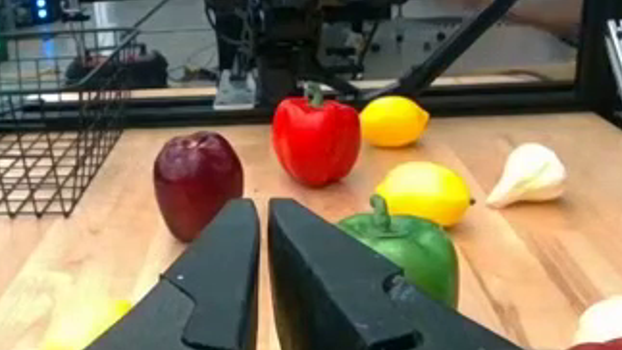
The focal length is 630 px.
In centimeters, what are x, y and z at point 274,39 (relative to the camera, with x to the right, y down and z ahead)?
(-4.4, -15.8, 72.2)

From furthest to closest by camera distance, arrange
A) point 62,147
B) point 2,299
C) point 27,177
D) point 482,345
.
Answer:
point 62,147 → point 27,177 → point 2,299 → point 482,345

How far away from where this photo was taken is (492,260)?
473mm

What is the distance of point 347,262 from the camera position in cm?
8.2

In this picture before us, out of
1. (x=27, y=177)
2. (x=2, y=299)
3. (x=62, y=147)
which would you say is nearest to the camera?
(x=2, y=299)

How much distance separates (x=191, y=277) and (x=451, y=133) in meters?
0.66

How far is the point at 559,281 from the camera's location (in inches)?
17.67

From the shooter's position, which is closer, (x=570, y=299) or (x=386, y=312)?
(x=386, y=312)

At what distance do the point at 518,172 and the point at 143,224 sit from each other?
314mm

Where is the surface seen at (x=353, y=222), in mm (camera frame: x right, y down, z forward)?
(22, 26, 369)

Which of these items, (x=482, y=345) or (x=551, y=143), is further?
(x=551, y=143)

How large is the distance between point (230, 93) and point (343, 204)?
30.7 centimetres

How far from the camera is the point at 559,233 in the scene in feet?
1.67

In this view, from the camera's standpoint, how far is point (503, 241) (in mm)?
500

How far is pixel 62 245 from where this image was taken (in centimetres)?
48.5

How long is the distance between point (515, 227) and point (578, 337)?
16.7 cm

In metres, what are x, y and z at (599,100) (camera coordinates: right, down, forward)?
(0.326, -0.088, 0.775)

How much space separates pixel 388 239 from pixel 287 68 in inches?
17.41

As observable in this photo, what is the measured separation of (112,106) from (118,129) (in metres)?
0.05

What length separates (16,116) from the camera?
2.461ft

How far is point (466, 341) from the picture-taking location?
0.07 meters

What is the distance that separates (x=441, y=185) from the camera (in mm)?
498
